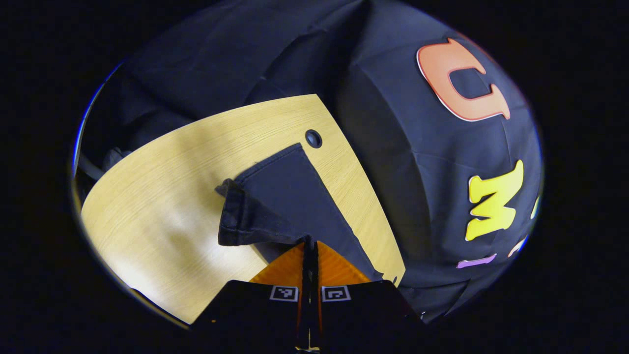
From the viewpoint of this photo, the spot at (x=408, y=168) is 39.9 centimetres away.
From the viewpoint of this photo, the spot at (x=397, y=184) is 44.9 centimetres away.
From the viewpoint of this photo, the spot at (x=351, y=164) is 44.7 centimetres away.
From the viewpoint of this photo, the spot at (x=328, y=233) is 31.5 centimetres away.
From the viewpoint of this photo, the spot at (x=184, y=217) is 15.5 centimetres away.
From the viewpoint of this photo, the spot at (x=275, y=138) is 29.0 centimetres away.
